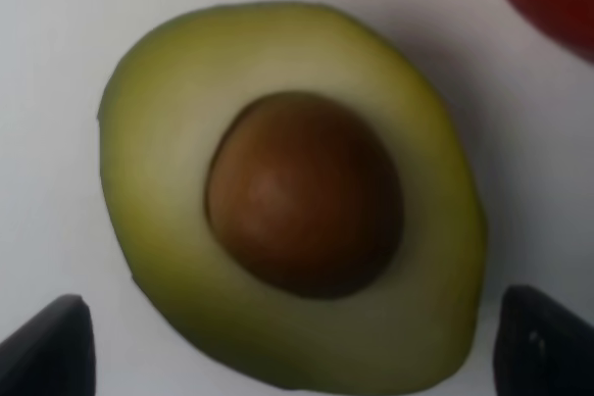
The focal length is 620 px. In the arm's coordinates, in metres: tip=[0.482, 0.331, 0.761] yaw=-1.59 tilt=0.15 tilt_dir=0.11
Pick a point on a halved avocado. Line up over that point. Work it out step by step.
Halved avocado: at (393, 336)
Going straight down, the gripper lands at: (290, 314)
Gap right in the image ≈ 0.021 m
Gap up in the image ≈ -0.005 m
Image right, in the arm's axes = (cos(yaw), sin(yaw)) = (cos(-1.59), sin(-1.59)) = (-0.019, -1.000)
Image up, in the arm's axes = (-sin(yaw), cos(yaw)) = (1.000, -0.019)
Move = gap right × image right + gap up × image up = 0.021 × (-0.019, -1.000) + (-0.005) × (1.000, -0.019) = (-0.005, -0.021) m
Goal = tip + move = (0.482, 0.331) + (-0.005, -0.021) = (0.477, 0.310) m
Length of the move = √((-0.005)² + (-0.021)²) = 0.022 m
Lined up before moving (within 0.02 m)? 0.022 ≥ 0.02, so no
